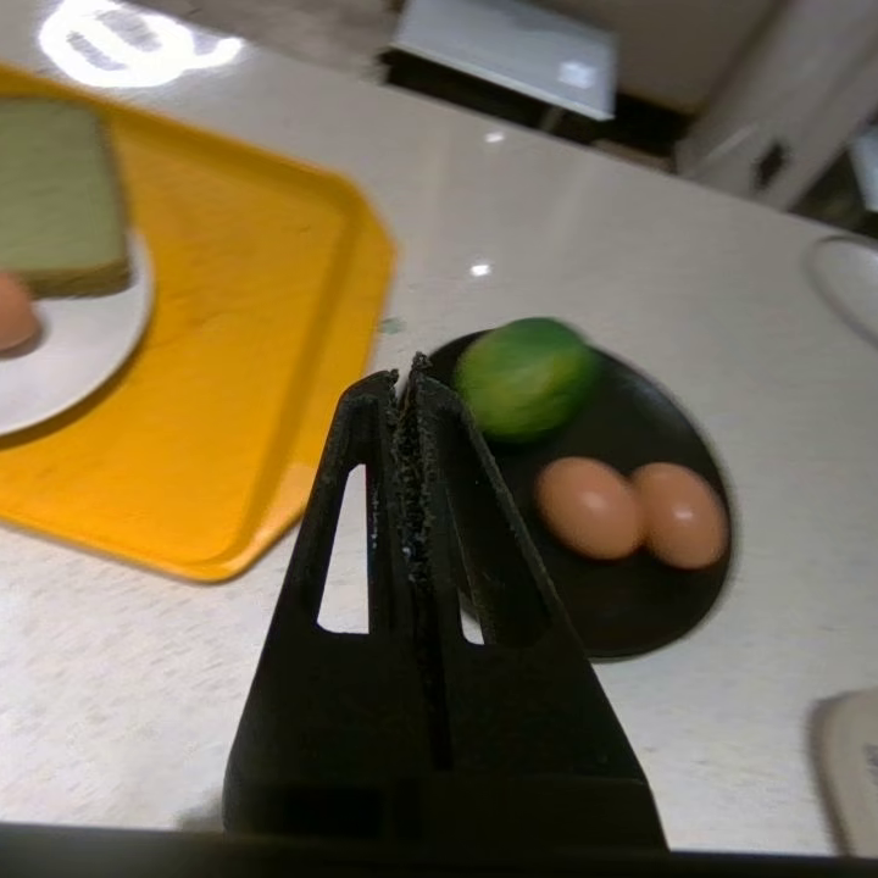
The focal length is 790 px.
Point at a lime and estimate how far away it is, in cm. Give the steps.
Position in the image: (528, 367)
Endpoints: (500, 328), (557, 425)
Span in pixels = sqrt((557 - 500)**2 + (425 - 328)**2) = 113 px
Real span ~ 5.9 cm
Distance from the camera = focal length * real span / span in pixels = 790 * 5.9 / 113 = 41.2 cm
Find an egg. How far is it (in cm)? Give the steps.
Position in the image: (588, 504)
Endpoints: (557, 459), (621, 556)
Span in pixels = sqrt((621 - 557)**2 + (556 - 459)**2) = 116 px
Real span ~ 5.8 cm
Distance from the camera = focal length * real span / span in pixels = 790 * 5.8 / 116 = 39.5 cm
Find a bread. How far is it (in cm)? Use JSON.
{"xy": [29, 196], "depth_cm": 42.9}
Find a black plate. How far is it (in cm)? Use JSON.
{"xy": [637, 601], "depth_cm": 40.6}
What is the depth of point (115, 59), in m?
0.549
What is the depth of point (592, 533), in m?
0.396
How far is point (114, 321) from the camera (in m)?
0.422
